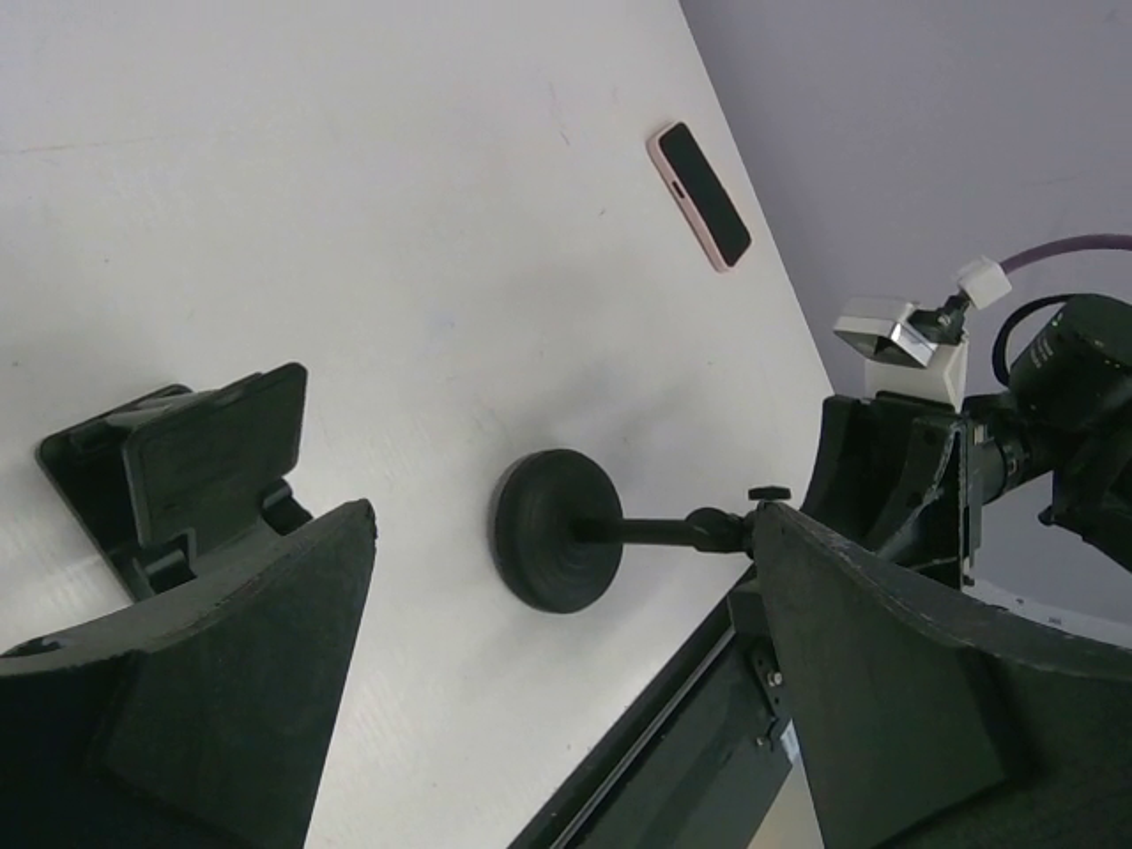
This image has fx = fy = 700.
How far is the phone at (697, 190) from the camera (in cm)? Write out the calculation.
Physical span ≈ 14.9 cm
Opposite edges: (662, 129), (738, 261)
Span in the image = √((738 − 662)² + (261 − 129)²) = 152 px
Depth = focal length × physical span ÷ span in the image = 700 × 14.9 ÷ 152 = 68.6 cm
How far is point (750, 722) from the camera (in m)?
0.588
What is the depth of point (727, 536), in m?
0.386
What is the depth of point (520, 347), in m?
0.500
